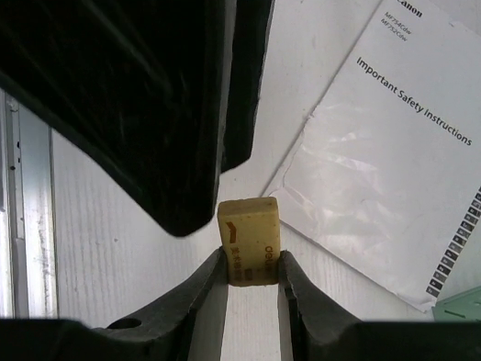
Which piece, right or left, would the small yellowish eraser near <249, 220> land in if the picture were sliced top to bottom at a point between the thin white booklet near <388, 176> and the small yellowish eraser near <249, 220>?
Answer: left
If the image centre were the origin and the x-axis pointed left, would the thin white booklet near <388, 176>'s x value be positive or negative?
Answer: negative
